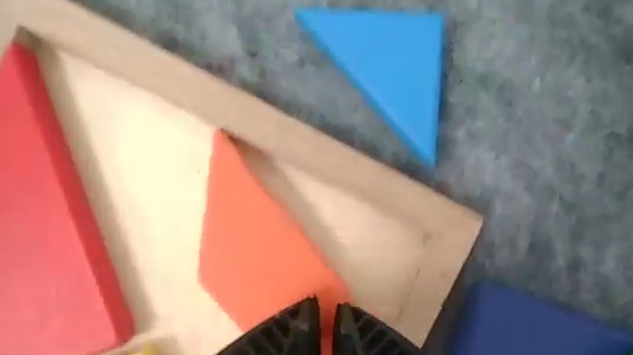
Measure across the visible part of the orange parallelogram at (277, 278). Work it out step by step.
True span ≈ 2.7 cm
Edge pixels: (230, 315), (317, 248)
Span in the image = sqrt((317 - 230)^2 + (315 - 248)^2) = 110 px
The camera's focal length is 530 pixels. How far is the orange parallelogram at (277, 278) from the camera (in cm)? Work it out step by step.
Depth = focal length * true span / span in the image = 530 * 2.7 / 110 = 13.0 cm
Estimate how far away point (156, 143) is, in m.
0.128
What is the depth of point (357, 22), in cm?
12.1
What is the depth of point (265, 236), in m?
0.127
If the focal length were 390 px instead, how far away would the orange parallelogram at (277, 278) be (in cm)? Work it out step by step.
Depth = focal length * true span / span in the image = 390 * 2.7 / 110 = 9.6 cm
